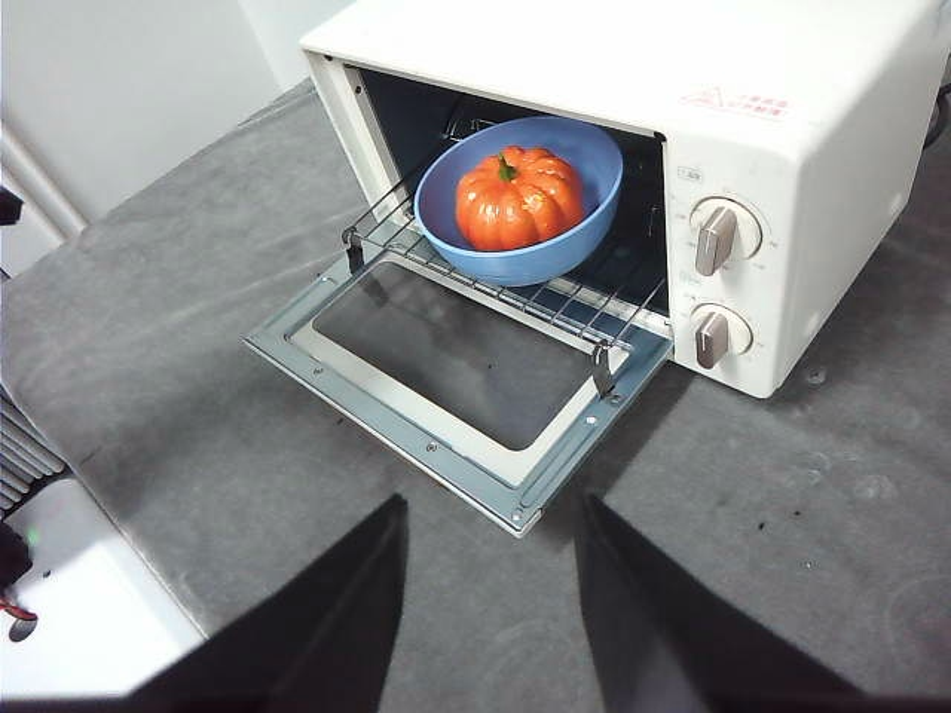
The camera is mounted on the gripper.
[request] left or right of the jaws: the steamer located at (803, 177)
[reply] Easy: right.
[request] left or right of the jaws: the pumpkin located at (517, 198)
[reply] Easy: right.
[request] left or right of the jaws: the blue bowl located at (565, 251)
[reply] Easy: right.
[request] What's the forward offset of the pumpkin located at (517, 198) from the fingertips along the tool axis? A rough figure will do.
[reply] The pumpkin located at (517, 198) is 31 centimetres ahead.
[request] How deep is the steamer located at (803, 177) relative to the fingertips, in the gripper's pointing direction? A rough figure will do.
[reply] Around 19 centimetres forward.
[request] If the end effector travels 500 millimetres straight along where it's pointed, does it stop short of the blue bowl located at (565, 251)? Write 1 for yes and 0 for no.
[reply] 0
